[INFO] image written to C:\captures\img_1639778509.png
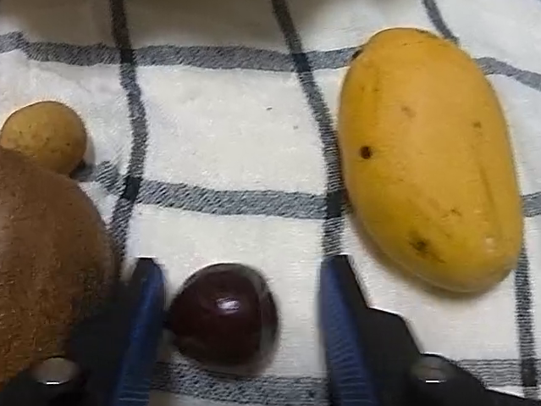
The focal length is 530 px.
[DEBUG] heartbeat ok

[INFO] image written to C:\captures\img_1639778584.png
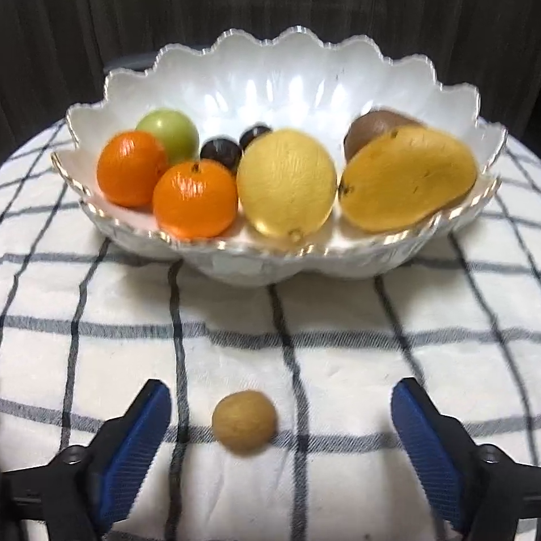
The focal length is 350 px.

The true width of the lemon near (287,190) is 53 millimetres.
